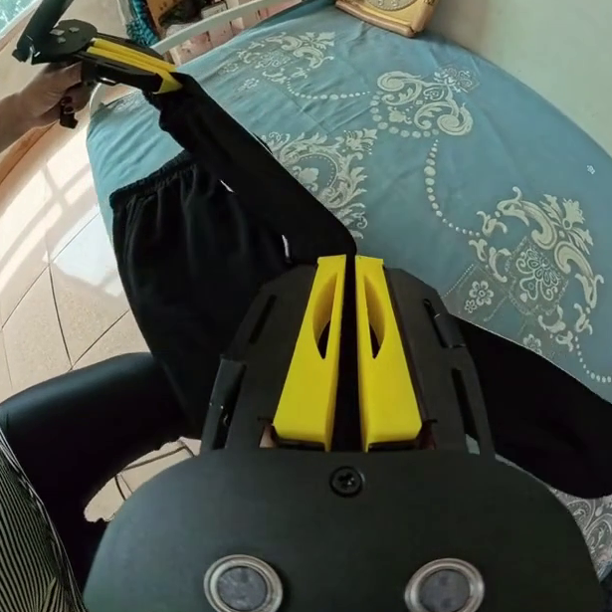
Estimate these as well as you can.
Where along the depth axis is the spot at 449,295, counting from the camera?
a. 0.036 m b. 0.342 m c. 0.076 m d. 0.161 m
b.
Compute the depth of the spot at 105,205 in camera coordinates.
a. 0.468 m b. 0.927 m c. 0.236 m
a.
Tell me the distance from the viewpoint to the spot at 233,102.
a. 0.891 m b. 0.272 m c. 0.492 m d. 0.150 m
c.
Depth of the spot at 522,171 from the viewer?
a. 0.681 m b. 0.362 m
b.
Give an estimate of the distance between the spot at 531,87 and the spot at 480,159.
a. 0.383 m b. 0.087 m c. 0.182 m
a.
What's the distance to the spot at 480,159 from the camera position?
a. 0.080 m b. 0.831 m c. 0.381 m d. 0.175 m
c.
